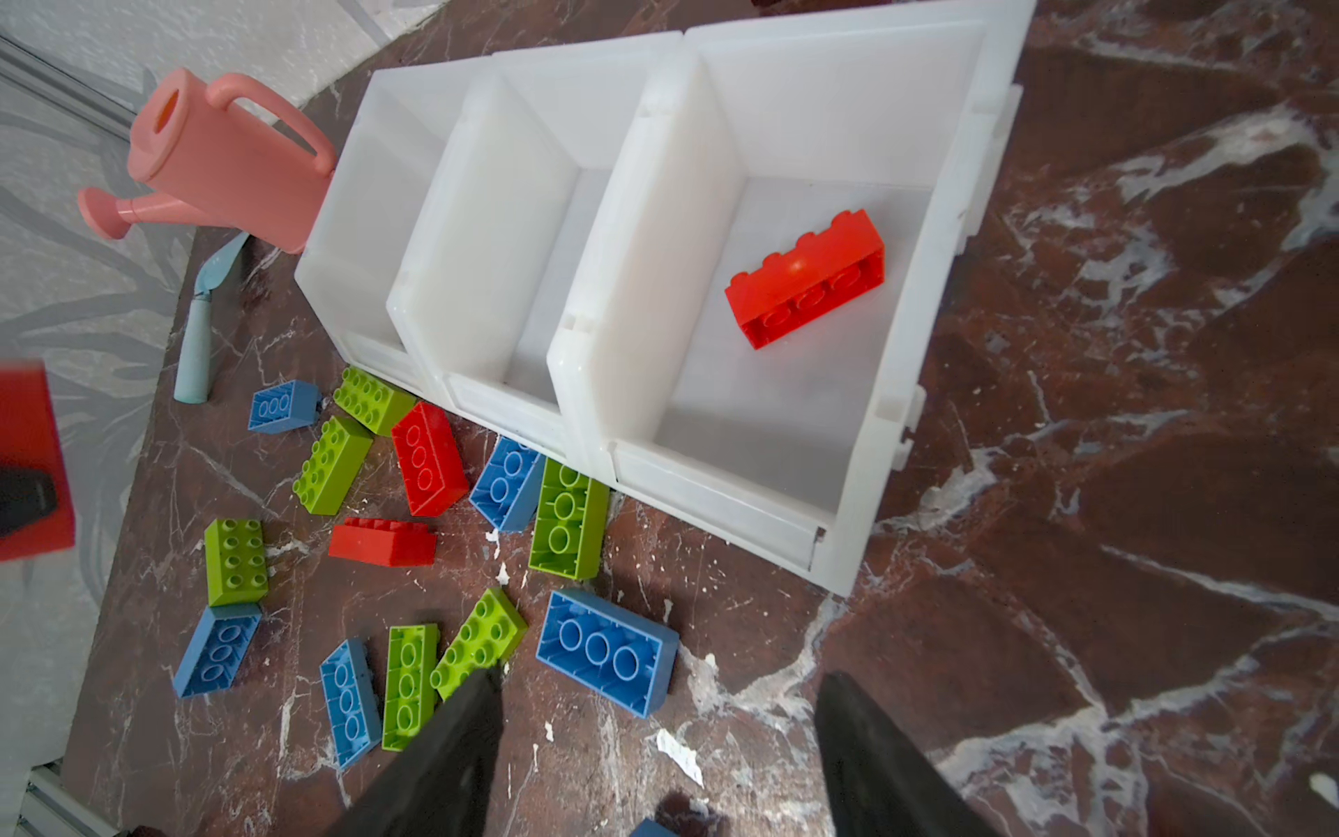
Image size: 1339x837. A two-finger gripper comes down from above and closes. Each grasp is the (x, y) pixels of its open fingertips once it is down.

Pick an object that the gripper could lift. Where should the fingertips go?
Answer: [[601, 702], [631, 582]]

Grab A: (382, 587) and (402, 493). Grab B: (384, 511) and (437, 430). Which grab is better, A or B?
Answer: A

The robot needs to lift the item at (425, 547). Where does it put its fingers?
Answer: [[390, 577], [400, 504]]

